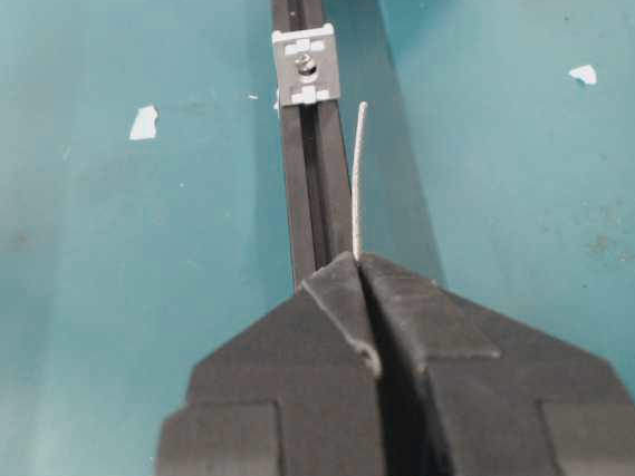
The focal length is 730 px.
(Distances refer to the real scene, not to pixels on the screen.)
distance from the point at column 381, row 152 to the point at column 417, row 110 - 26 mm
the point at column 127, row 56 distance from viewpoint - 330 mm
distance camera to the point at column 171, row 192 - 276 mm
farther from viewpoint the point at column 369, row 442 vs the point at column 176, row 251 - the point at column 176, row 251
dist the point at column 518, row 38 to the point at column 369, row 442 - 272 mm
distance from the point at column 176, row 251 to the point at column 127, row 56 - 120 mm
the point at column 417, row 110 distance to camera - 290 mm
